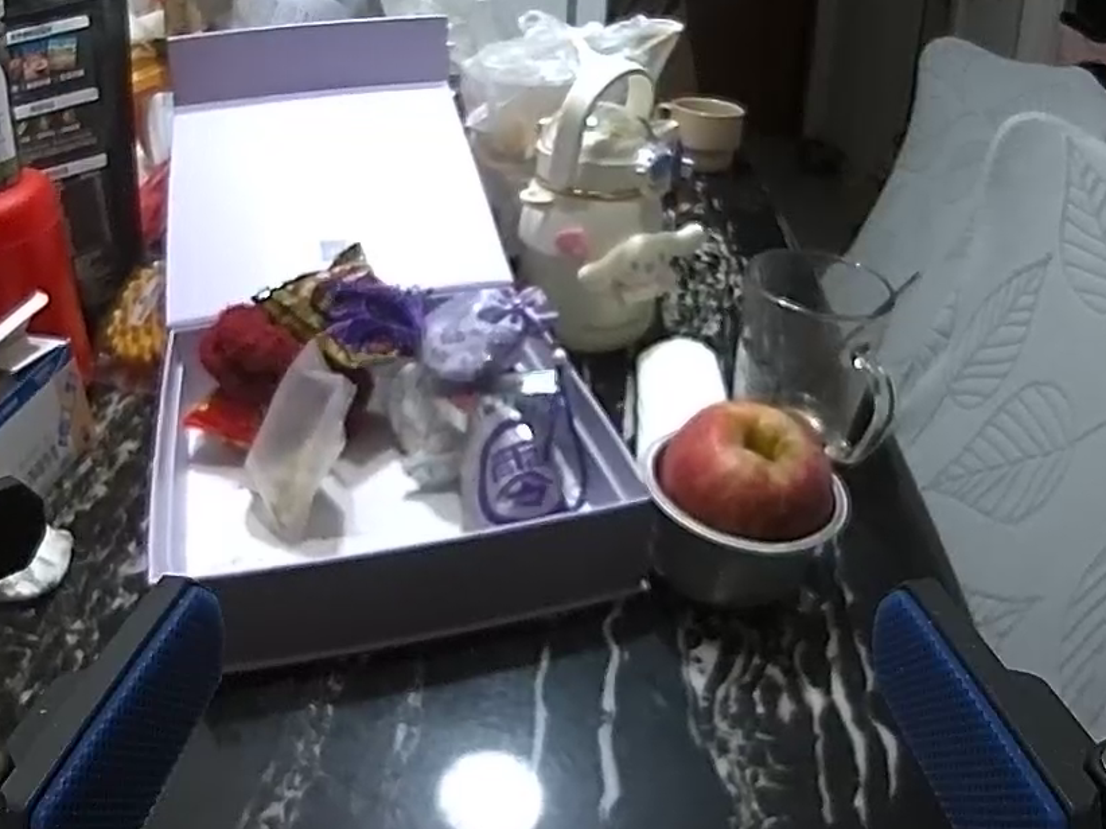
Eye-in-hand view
Question: If you stretched a string from the box near x=2, y=411 straight to the apple near x=750, y=471, how long would it be?
A) 2587mm B) 719mm C) 1364mm D) 379mm
Answer: D

Question: Please work out how wide the apple near x=750, y=471 is.
A) 37mm B) 80mm
Answer: B

